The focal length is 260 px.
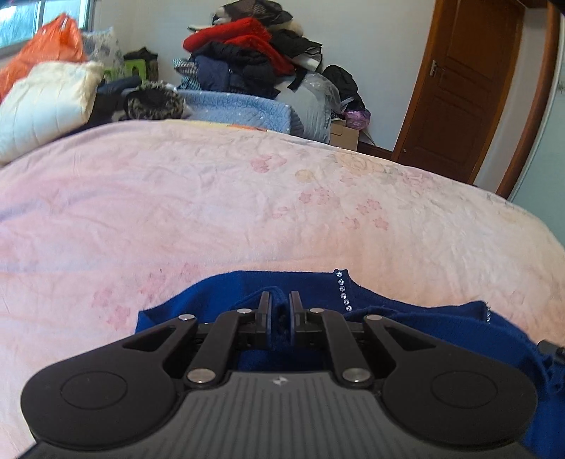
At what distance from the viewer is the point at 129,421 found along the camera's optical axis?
3.8cm

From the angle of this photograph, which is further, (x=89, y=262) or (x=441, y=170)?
(x=441, y=170)

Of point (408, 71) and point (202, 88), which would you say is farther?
point (408, 71)

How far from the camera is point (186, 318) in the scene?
90 mm

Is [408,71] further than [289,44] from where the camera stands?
Yes

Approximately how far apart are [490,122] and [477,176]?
562 millimetres

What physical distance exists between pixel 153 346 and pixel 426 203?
43.6 cm

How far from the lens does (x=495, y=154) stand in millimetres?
1717

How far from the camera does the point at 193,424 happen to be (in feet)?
0.136

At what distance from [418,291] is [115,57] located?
7.543ft

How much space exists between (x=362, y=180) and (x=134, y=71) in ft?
7.349

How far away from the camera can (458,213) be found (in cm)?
39.0

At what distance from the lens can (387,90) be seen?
1.792 metres

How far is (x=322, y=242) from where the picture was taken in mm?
277

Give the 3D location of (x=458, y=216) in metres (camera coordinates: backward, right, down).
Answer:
(-0.379, 0.310, -0.030)

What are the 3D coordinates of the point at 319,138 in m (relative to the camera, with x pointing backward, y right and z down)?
(-1.647, 0.263, -0.628)

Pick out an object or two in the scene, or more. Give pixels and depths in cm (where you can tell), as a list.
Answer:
- brown wooden door [466,88]: 156.0 cm
- bed [247,197]: 31.4 cm
- orange bag [42,49]
- white cushion [46,105]
- blue knit garment [417,317]

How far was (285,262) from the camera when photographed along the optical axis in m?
0.244
